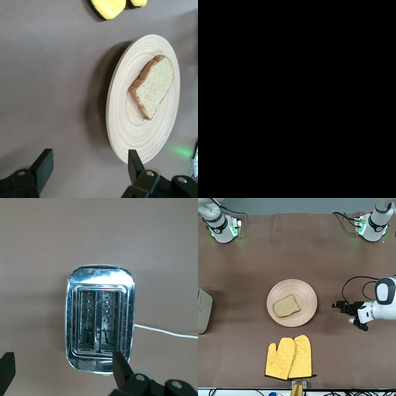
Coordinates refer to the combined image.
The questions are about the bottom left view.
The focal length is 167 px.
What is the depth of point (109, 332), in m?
0.451
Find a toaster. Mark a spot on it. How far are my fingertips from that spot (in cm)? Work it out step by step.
Where the fingertips would meet: at (63, 354), depth ~ 16.4 cm
Toaster: at (100, 319), depth ~ 36.9 cm
Ahead = object depth - fingertip depth = 36.9 - 16.4 = 20.5 cm
Right of the fingertips ~ 6.8 cm
Down from the fingertips ~ -0.3 cm
Straight-line distance = sqrt(ahead**2 + right**2 + down**2) = sqrt(20.5**2 + 6.8**2 + (-0.3)**2) = 21.6 cm
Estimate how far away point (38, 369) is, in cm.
58.5
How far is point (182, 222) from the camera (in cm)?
48.6
